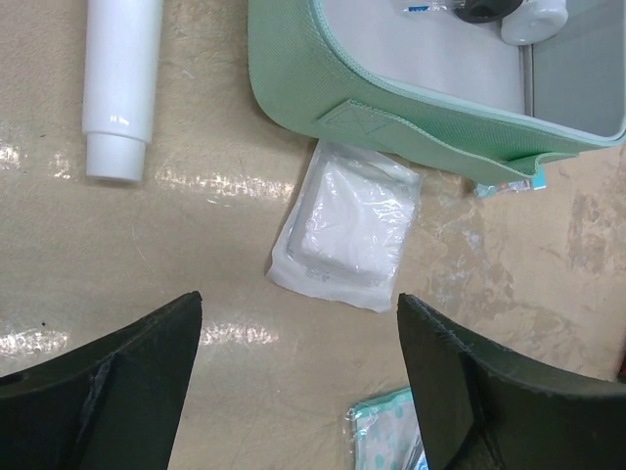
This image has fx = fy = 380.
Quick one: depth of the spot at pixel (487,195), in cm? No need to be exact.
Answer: 32
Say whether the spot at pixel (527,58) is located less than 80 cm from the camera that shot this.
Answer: yes
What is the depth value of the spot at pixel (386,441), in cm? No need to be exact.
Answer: 28
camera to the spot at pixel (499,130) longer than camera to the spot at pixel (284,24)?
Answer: yes
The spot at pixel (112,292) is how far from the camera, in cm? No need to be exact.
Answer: 20
